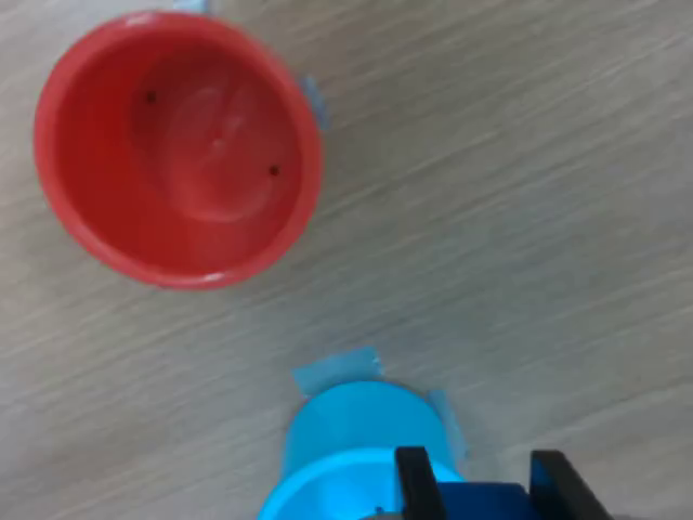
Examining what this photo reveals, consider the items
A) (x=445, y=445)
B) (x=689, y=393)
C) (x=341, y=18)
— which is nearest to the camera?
(x=341, y=18)

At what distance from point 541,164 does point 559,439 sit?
145 millimetres

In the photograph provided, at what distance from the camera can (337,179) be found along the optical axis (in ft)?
0.986

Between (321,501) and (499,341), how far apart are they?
12.3 cm

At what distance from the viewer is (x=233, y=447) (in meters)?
0.345

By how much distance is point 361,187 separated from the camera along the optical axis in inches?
11.88

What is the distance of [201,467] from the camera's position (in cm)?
34.8

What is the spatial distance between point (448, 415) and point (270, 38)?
0.201 metres

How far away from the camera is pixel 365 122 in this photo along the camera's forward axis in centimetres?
29.3

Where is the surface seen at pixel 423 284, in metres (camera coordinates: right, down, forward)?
(0.038, 0.011, 0.317)

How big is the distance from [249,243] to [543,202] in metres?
0.138

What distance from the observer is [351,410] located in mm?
301

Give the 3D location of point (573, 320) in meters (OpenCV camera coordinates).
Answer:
(0.111, 0.028, 0.324)

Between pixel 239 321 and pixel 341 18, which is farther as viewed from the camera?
pixel 239 321

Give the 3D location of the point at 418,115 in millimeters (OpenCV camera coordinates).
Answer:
(32, -65, 292)

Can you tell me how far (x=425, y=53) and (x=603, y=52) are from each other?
2.98 inches

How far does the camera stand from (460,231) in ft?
1.013

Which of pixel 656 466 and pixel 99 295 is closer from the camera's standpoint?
pixel 99 295

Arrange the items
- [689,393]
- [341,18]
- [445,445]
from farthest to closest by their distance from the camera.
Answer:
[689,393] → [445,445] → [341,18]

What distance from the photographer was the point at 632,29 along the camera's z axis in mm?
281

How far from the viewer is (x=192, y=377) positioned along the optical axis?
1.088ft

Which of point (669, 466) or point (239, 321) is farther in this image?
point (669, 466)

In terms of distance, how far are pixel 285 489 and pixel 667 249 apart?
205 millimetres
